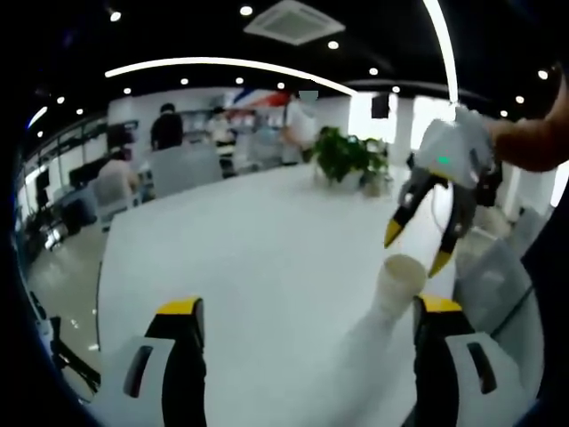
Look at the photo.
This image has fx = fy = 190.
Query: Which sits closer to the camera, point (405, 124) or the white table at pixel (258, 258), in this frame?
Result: The white table at pixel (258, 258)
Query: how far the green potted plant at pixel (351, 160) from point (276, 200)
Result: 15 inches
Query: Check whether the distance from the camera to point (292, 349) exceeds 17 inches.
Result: No
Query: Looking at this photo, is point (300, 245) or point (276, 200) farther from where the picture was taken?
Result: Point (276, 200)
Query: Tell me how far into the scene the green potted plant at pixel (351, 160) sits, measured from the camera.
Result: 32 inches
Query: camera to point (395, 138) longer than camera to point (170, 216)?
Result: Yes
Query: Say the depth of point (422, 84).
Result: 115 inches
